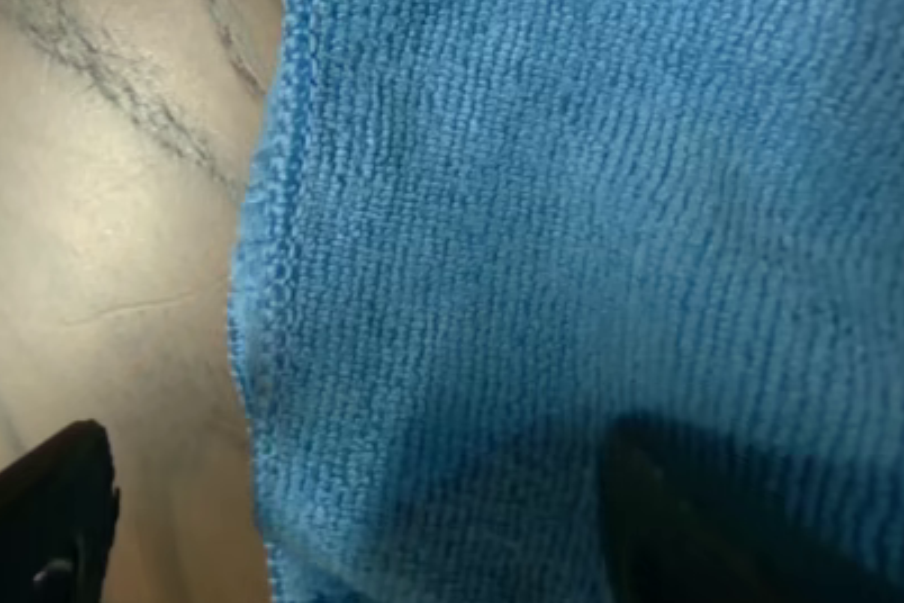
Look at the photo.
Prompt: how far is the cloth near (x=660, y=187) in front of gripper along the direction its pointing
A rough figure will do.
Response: About 2cm.

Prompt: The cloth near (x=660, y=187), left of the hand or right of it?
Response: Right, that's it.

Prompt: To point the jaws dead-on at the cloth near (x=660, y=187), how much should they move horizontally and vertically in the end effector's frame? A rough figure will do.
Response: Go 4cm to the right and 3cm up.

